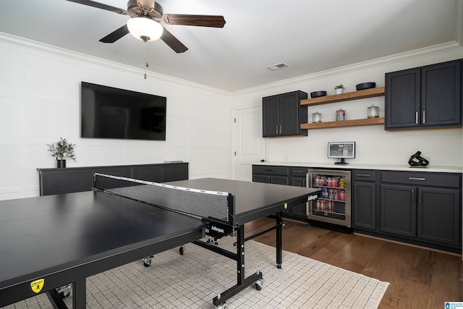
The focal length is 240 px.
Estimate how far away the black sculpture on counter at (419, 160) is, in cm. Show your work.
Edge pixels: (407, 162), (429, 162)
Real size: about 31.4 cm
Size in the image = 429 - 407 = 22 px
Depth = focal length * real size / size in the image = 240 * 31.4 / 22 = 342.5 cm
